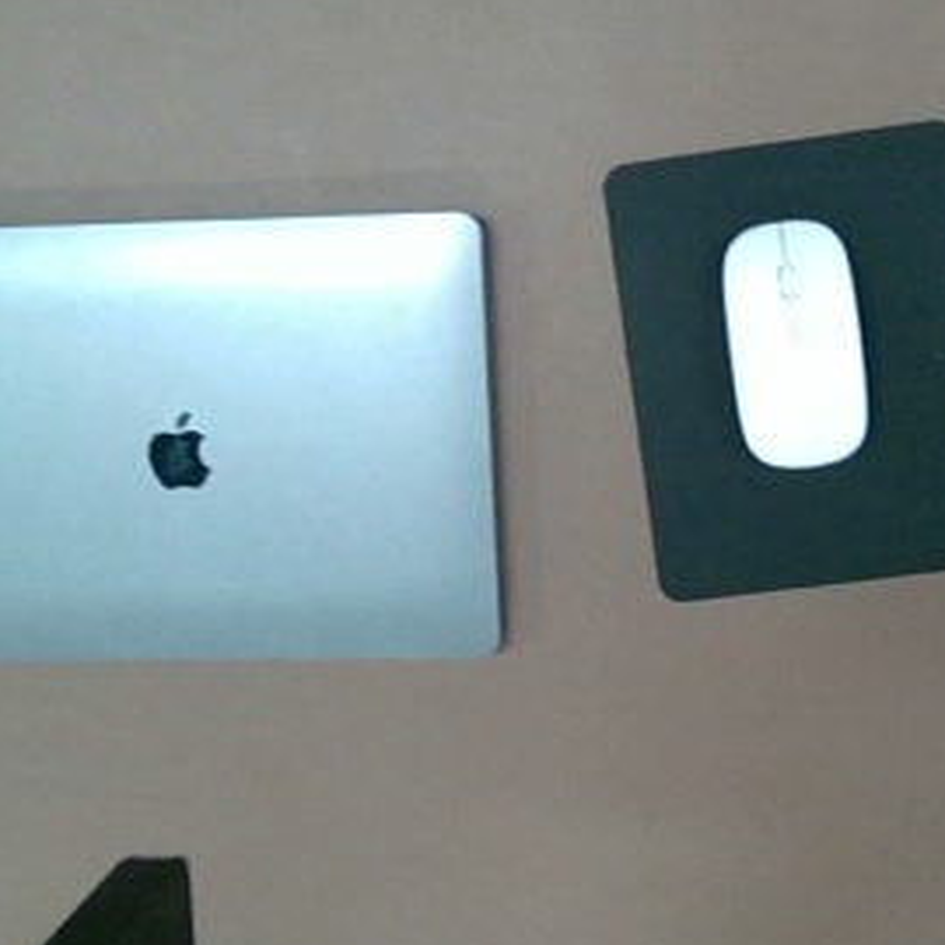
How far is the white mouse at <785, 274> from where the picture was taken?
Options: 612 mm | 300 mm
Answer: 612 mm
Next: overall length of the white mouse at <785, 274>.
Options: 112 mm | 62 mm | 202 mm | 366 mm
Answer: 112 mm
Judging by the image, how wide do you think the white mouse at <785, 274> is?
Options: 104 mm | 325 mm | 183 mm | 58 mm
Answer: 58 mm
